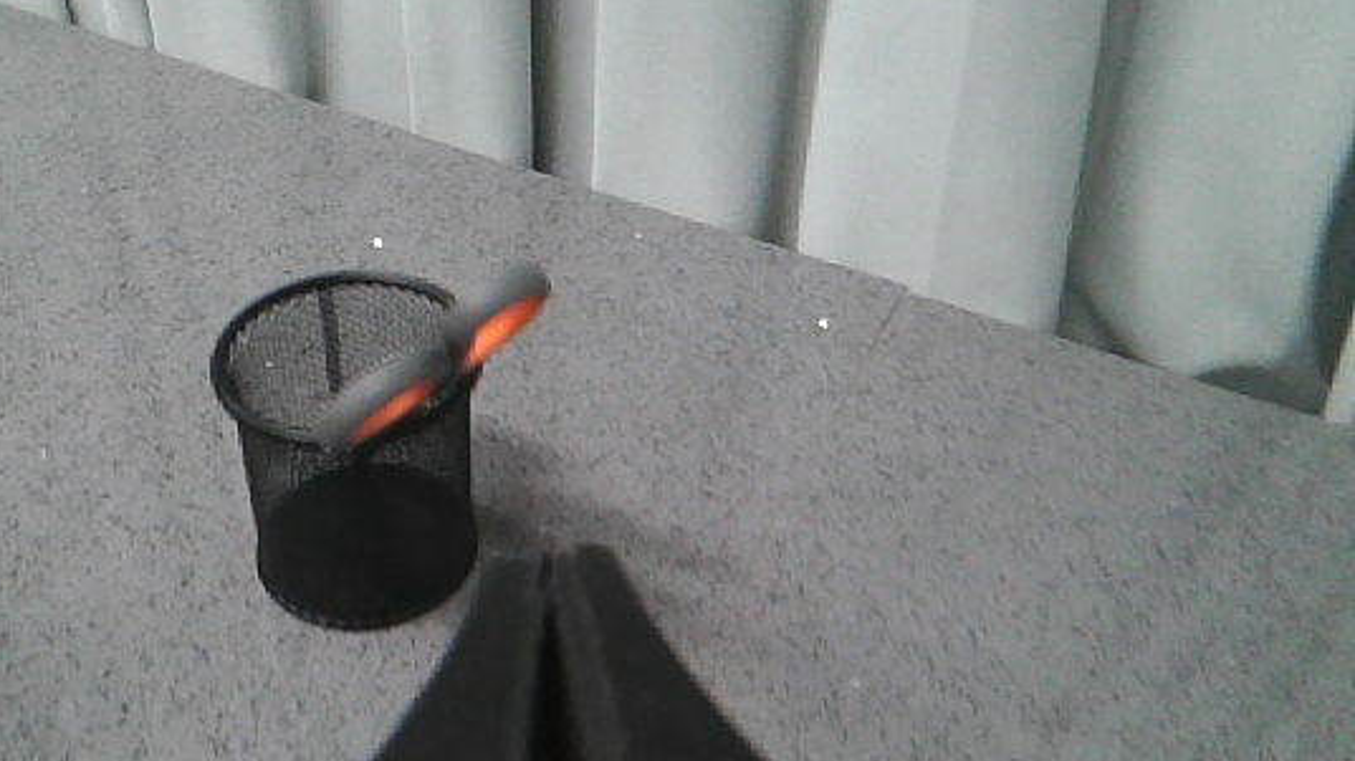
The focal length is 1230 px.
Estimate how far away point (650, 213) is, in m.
0.649
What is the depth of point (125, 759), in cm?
39.2
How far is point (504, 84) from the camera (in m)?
0.661
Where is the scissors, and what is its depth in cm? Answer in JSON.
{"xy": [481, 324], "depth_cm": 36.3}
